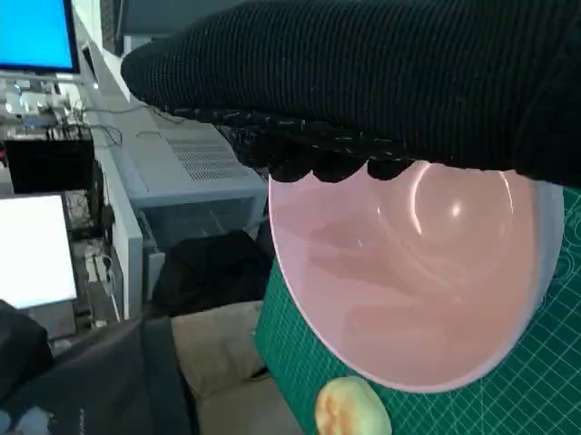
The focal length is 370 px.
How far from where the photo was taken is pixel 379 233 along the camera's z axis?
27.0cm

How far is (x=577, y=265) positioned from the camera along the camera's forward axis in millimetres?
187

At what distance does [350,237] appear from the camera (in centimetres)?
27.1

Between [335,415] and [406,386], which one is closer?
[406,386]

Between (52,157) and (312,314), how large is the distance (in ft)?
6.138

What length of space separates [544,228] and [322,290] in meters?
0.151

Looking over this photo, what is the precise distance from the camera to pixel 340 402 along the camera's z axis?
1.034ft

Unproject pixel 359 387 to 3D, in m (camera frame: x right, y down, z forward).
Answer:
(0.063, 0.153, 0.324)

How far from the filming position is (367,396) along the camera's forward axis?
0.317m

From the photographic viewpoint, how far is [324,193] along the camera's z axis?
0.884 ft

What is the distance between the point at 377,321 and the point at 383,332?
0.010 meters

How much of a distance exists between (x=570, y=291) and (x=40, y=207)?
72.81 inches

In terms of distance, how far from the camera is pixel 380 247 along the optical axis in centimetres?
26.6

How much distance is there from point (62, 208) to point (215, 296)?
96.2 cm

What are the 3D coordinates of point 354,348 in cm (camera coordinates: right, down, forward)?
(3.8, 7.8, 21.4)

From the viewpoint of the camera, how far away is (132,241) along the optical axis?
1.244m

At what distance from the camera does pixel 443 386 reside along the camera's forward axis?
15.2 cm

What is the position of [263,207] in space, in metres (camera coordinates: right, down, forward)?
(-0.135, -0.043, 1.908)

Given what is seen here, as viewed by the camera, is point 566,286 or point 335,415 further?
point 335,415
